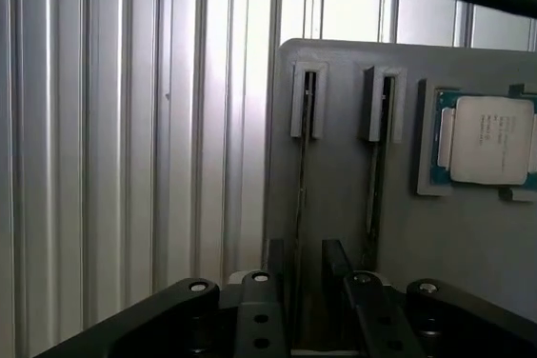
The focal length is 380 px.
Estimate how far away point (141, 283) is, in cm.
21.2
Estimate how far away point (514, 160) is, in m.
0.180
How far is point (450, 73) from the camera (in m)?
0.191
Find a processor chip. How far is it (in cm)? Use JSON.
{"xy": [494, 126], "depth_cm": 17.9}
